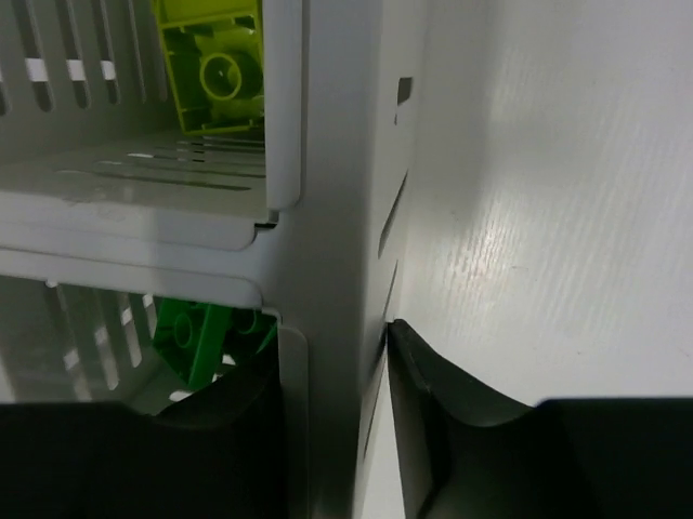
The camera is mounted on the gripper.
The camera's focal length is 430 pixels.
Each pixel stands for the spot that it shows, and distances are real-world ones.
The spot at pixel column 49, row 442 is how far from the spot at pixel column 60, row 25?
About 5.0in.
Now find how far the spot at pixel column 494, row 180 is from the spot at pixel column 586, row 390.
Straight line: 4.9in.
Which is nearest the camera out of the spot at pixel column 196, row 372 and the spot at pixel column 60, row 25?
Closer: the spot at pixel column 60, row 25
